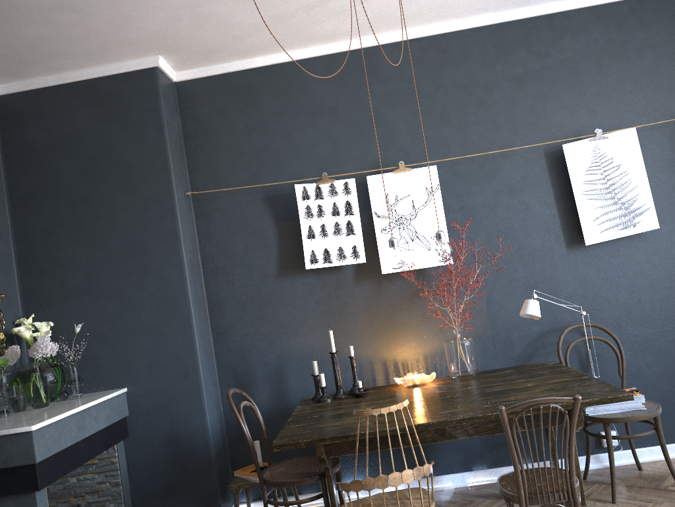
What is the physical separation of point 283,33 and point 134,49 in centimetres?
91

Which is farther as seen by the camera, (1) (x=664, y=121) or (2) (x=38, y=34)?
(1) (x=664, y=121)

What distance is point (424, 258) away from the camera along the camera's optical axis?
12.3 ft

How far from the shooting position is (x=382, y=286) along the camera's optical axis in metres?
3.86

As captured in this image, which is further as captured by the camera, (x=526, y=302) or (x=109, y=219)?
(x=109, y=219)

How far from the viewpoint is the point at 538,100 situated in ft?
12.6

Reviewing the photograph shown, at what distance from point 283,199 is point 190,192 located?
613 mm

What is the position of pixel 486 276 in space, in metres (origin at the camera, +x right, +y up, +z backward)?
(0.97, -0.09, -3.82)

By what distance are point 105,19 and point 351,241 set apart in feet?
6.22

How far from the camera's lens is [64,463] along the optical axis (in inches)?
114

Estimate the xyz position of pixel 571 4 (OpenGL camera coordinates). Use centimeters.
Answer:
(153, 169, -383)

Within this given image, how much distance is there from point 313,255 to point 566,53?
2.12 meters

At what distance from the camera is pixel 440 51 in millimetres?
3899

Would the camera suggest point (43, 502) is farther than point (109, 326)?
No

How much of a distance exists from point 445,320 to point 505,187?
958 mm

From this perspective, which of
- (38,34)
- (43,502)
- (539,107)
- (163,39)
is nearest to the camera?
(43,502)

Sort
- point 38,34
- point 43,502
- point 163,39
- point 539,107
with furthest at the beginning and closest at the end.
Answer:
point 539,107
point 163,39
point 38,34
point 43,502

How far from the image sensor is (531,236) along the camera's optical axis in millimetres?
3812

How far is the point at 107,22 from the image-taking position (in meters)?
3.19

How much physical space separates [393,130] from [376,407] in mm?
1846

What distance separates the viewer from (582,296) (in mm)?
3774

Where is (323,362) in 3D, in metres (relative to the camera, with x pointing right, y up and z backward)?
(-0.09, -0.66, -3.87)

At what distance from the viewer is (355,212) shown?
3798 millimetres
